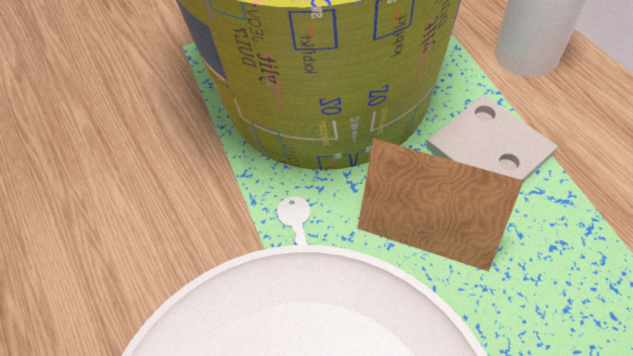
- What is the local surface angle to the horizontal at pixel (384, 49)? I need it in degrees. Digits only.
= 88
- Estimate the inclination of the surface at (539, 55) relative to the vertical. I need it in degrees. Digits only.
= 1
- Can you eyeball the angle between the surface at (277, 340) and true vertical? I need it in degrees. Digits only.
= 90
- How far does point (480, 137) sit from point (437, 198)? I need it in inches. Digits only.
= 3
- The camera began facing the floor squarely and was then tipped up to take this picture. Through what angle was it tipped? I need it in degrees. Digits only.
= 32
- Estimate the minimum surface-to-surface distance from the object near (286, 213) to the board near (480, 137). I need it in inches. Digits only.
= 4
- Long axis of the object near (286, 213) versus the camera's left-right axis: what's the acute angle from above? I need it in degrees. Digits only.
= 77
